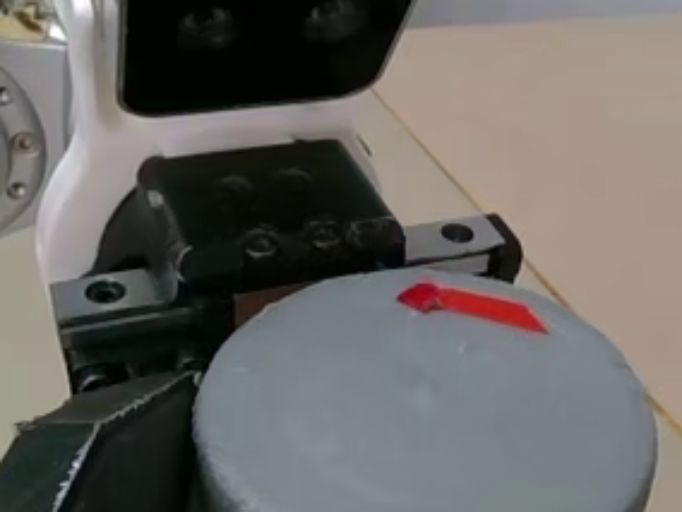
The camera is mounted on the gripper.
Between the point at 402,282 and the lid at 416,433, the lens is nearest to the lid at 416,433.
The real-world distance between the lid at 416,433 and the point at 428,400 is approximately 0.6 centimetres.
The point at 22,68 lies at a distance from the point at 301,431 of about 15.0 centimetres.
